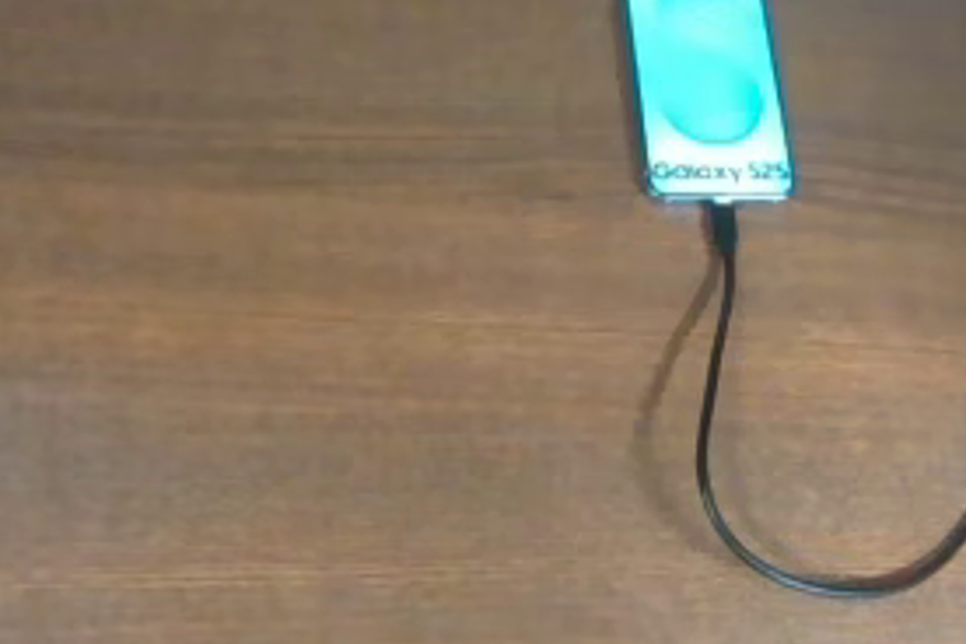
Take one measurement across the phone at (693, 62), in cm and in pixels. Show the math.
True span ≈ 6.8 cm
Endpoints: (635, 69), (771, 53)
Span in pixels = √((771 - 635)² + (69 - 53)²) = 137 px
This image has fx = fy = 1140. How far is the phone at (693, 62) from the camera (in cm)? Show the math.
Distance = focal length × true span / span in pixels = 1140 × 6.8 / 137 = 56.6 cm
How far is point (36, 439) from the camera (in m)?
0.44
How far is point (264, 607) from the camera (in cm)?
43.4
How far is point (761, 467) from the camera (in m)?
0.49
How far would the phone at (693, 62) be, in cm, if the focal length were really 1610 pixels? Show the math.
Distance = focal length × true span / span in pixels = 1610 × 6.8 / 137 = 79.9 cm
